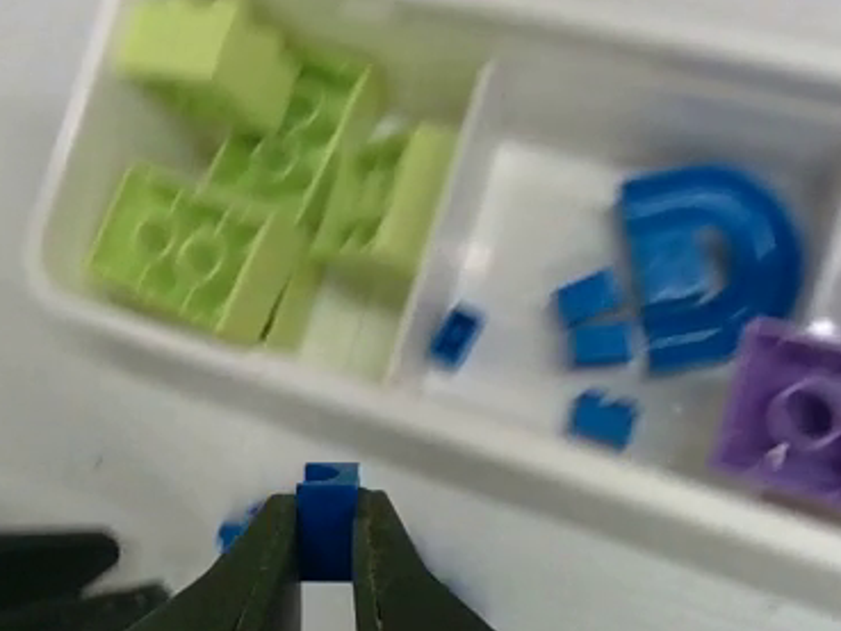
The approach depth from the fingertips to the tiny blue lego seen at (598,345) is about 7.2 centimeters.
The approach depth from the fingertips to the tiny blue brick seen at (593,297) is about 8.1 centimeters.
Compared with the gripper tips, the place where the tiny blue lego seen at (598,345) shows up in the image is higher.
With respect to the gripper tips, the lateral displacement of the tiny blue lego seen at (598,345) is 6.4 centimeters right.
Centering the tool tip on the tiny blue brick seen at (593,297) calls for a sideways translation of 6.3 centimeters right.
